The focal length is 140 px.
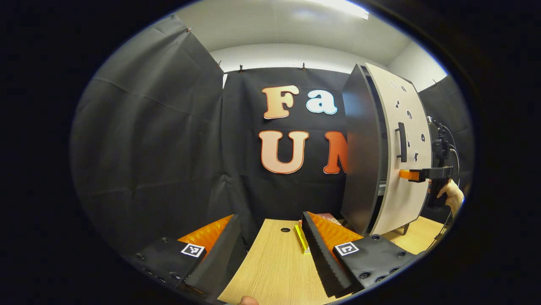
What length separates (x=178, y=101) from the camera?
1.667 feet

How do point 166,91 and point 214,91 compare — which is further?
point 214,91

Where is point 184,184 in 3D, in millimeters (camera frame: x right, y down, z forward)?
(-419, 168, 548)

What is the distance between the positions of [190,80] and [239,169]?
748mm

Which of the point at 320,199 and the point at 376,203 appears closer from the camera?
the point at 376,203

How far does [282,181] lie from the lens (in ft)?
2.893

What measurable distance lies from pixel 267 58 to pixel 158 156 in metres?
1.511

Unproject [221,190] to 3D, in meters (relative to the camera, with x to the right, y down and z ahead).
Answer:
(-0.313, 0.265, 0.805)

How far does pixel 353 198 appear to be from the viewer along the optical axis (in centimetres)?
53.5

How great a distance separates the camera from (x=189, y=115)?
60.3 centimetres

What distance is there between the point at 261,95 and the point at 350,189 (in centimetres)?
94.1

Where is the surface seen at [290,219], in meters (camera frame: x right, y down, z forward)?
(0.148, 0.535, 0.871)

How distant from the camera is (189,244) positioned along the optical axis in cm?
6.7

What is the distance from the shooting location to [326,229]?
0.101 m

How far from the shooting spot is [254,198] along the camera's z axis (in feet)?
3.103

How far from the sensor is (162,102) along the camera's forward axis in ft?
1.350

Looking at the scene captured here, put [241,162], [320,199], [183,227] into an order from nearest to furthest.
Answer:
1. [183,227]
2. [320,199]
3. [241,162]

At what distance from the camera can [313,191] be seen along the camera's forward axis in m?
0.838

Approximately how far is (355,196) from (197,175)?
0.815 m

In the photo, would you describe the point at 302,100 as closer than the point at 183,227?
No

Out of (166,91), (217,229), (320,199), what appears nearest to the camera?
(217,229)

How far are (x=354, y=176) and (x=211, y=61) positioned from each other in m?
1.273

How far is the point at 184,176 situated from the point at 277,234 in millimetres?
595
